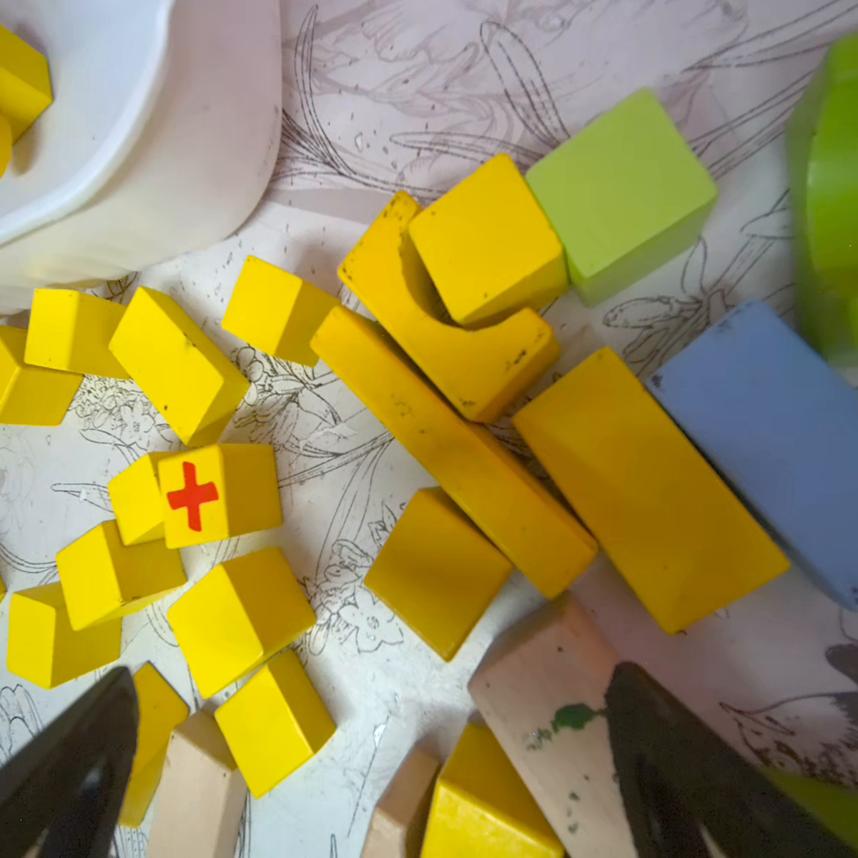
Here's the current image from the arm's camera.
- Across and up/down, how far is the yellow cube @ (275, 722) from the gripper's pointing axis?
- The gripper should go 1.2 in to the left and 2.6 in down.
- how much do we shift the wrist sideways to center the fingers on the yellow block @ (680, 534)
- Close to 2.8 in to the right.
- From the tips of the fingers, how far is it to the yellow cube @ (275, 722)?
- Close to 3.2 in.
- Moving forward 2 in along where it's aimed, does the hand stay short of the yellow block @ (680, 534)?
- no
